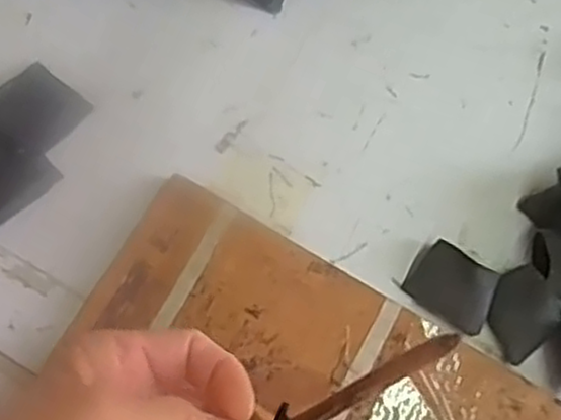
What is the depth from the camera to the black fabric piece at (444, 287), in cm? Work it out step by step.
Opposite edges: (411, 264), (488, 313)
Physical span across the view ≈ 4.9 cm
Span in the image = √((488 − 411)² + (313 − 264)²) = 91 px
Focal length ≈ 740 px
Depth = focal length × physical span ÷ span in the image = 740 × 4.9 ÷ 91 = 39.8 cm
